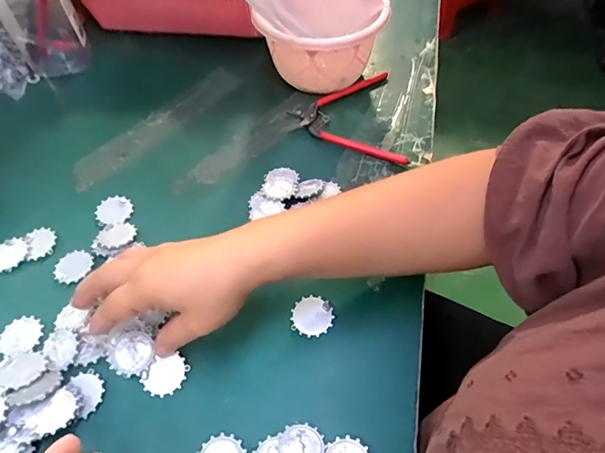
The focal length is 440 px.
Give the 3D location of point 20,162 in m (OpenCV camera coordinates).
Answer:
(-0.299, -0.068, 0.470)

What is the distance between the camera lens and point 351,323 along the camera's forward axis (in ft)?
1.160

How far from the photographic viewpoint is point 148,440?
0.309 metres

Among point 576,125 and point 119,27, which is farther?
point 119,27

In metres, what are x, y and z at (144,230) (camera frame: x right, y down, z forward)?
(-0.148, 0.004, 0.414)

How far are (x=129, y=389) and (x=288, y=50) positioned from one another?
1.162ft

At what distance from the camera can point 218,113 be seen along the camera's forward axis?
50.4 cm

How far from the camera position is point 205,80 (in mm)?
543

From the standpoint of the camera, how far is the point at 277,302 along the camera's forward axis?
36.3cm

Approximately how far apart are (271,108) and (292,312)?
0.257 m

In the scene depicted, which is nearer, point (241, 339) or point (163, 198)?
point (241, 339)

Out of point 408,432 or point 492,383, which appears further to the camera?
point 408,432

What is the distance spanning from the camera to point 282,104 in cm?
51.1

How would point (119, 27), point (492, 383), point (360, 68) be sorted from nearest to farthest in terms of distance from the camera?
point (492, 383) → point (360, 68) → point (119, 27)

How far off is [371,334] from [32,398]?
9.81 inches

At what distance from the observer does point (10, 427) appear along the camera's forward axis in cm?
30.7

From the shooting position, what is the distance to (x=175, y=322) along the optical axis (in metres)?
0.303

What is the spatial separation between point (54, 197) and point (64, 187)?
0.014 m

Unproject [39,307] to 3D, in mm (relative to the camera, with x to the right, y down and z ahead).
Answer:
(-221, 68, 373)

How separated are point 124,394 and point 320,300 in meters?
0.164

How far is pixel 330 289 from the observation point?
36.8 centimetres

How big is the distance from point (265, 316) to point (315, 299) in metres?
0.044

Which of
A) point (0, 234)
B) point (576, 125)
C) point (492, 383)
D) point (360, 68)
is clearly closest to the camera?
point (492, 383)
